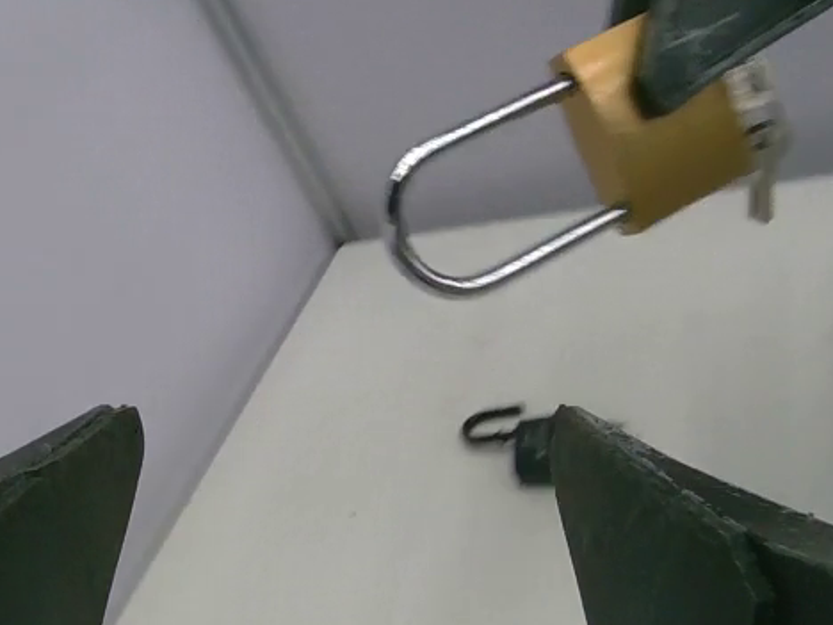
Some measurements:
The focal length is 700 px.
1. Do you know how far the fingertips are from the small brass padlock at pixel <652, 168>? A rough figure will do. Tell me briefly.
I'd put it at 117 millimeters.
